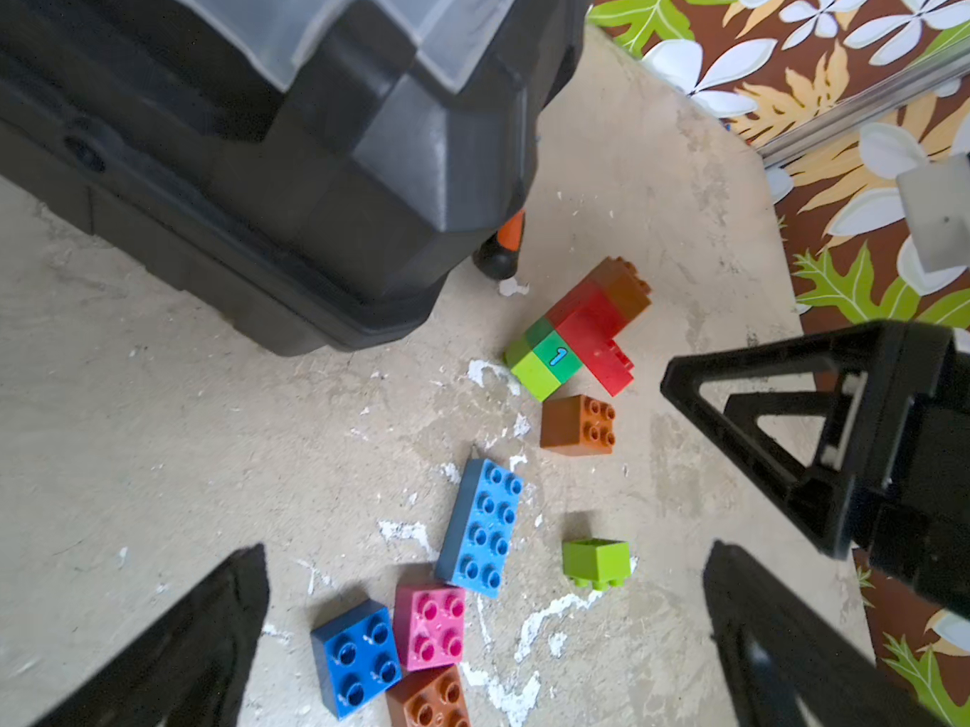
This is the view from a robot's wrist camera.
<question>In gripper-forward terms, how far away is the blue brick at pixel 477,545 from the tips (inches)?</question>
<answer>4.6 in</answer>
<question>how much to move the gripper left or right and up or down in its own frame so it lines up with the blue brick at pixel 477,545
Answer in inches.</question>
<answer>left by 0.3 in, down by 5.5 in</answer>
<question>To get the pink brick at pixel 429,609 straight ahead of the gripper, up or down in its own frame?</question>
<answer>down</answer>
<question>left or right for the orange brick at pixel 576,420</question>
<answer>right</answer>
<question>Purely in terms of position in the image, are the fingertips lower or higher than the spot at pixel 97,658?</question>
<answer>higher</answer>
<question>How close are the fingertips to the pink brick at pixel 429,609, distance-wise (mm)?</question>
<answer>175 mm</answer>
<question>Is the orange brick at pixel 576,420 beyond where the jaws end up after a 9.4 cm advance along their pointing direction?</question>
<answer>yes</answer>
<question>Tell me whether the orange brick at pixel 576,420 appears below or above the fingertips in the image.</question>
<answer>above</answer>
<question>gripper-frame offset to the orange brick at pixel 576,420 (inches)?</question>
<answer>right by 2.2 in, down by 4.7 in, forward by 7.4 in</answer>
